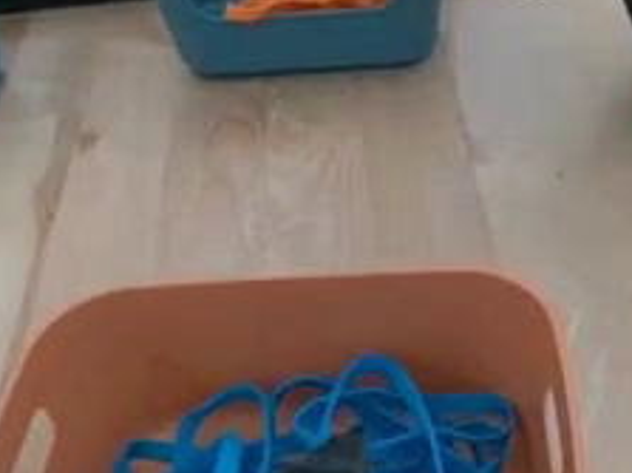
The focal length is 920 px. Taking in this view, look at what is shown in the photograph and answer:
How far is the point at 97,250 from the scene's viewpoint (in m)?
0.404

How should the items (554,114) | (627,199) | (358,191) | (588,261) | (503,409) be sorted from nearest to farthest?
(503,409), (588,261), (627,199), (358,191), (554,114)

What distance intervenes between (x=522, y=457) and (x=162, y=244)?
19.2cm

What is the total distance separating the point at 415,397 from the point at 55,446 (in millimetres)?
107

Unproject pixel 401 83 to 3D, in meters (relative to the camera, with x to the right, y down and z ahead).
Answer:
(0.045, -0.078, 0.481)

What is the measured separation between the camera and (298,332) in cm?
29.3

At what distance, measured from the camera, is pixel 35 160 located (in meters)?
0.465

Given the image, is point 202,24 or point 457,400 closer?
point 457,400

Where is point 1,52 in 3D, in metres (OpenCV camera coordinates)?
(-0.174, -0.102, 0.555)

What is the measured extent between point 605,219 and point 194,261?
0.172 meters

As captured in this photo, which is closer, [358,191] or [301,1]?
[358,191]

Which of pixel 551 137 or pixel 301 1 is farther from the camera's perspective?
pixel 301 1

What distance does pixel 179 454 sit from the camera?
0.927ft

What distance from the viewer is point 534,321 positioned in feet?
0.867

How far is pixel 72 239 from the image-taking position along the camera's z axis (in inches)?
16.26

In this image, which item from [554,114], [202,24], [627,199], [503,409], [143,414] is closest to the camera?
[503,409]

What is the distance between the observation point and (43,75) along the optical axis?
1.736 feet

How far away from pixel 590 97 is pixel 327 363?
0.230 metres

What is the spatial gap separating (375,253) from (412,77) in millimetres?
140

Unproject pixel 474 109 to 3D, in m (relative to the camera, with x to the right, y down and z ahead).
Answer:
(0.079, -0.062, 0.454)

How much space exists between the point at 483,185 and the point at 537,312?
15.1 centimetres

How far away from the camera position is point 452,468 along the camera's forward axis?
0.835ft

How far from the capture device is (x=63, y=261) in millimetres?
402
